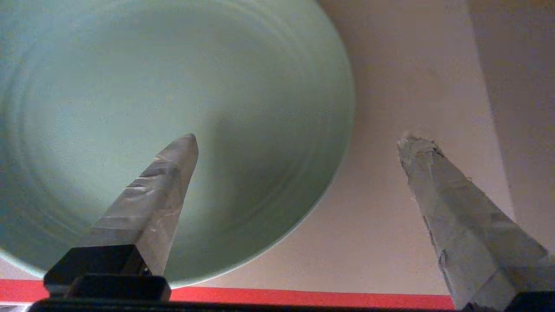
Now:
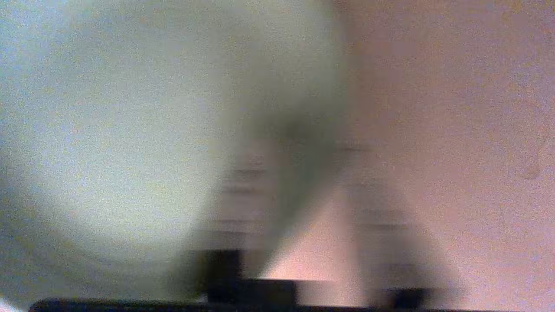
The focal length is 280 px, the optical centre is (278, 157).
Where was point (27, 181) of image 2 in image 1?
out of view
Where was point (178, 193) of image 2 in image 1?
[134, 164]
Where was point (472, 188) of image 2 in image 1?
[382, 190]
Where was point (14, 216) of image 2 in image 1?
out of view
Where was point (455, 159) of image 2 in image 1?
[371, 166]
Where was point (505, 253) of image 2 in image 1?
[401, 242]
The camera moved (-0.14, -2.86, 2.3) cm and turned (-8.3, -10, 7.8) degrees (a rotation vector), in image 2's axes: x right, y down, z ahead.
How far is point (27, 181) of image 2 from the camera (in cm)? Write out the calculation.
Match in image 1: out of view, so can't triangulate
Depth ≈ 14.2 cm
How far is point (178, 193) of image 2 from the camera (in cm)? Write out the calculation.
Match in image 1: (134, 164)
Lens distortion: small
Without the rotation = (134, 164) rotated by (8.3, 10, -7.8) degrees = (190, 139)
Parallax in y = 139 − 193 = -54 px
Pixels from centre = 139 − 157 = -18 px
Depth = (focal length × move down − pixels from centre × move ahead) ÷ parallax = (280 × (-2.86) − (-18) × 2.3) ÷ (-54) = (-800.8 − (-41.4)) ÷ (-54) = -759.4 ÷ (-54) = 14.1 cm
